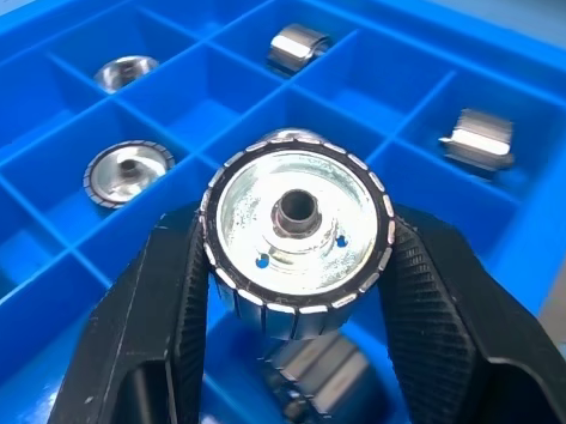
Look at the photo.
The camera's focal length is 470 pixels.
The metal roller is roughly thirty-four millimetres across.
Along the camera's viewing axis, the metal roller is eighty-three millimetres out.
